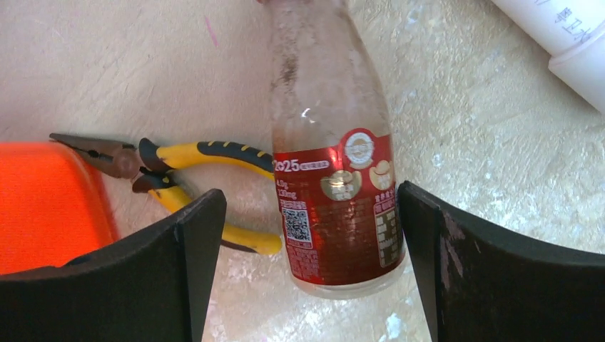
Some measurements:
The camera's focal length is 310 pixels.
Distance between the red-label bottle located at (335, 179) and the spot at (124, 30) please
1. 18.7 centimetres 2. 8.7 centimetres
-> 1
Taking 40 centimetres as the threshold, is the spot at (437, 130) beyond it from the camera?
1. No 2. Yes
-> 1
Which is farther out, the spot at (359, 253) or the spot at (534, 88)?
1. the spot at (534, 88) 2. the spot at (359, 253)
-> 1
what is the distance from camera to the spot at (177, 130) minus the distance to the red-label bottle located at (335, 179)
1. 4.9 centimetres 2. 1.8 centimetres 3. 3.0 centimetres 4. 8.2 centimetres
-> 4
